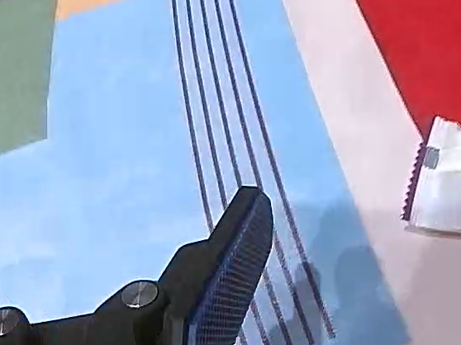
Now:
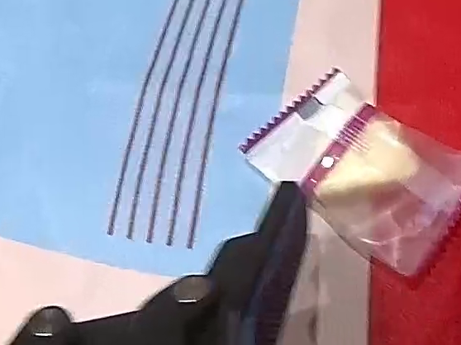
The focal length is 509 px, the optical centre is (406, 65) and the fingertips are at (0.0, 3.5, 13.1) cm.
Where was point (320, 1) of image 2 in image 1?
[328, 71]
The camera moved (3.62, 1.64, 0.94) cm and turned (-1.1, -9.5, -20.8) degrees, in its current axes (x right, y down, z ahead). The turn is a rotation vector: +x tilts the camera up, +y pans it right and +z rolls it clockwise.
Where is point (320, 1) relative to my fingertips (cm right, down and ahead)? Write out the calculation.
In image 1: (328, 71)
Lens distortion: small
Corrected for the turn = (328, 71) rotated by (1.1, 9.5, 20.8) degrees = (416, 49)
Disparity in x = 416 - 320 = 96 px
Pixels from centre = 416 - 406 = 10 px
Depth = (focal length * move right - pixels from centre * move ahead) / disparity = (509 * 3.62 - 10 * 0.94) / 96 = (1842.58 - 9.4) / 96 = 1833.18 / 96 = 19.1 cm
Right of the camera = (x - centre x) * depth / focal length = (320 - 406) * 19.1 / 509 = -3.2 cm
Down from the camera = (y - centre y) * depth / focal length = (1 - 65) * 19.1 / 509 = -2.4 cm
From the fingertips = (right, down, depth) - fingertips = (-3.2, -2.4, 19.1) - (0.0, 3.5, 13.1) = (-3.2, -5.9, 6.0) cm
Between the fingers? no
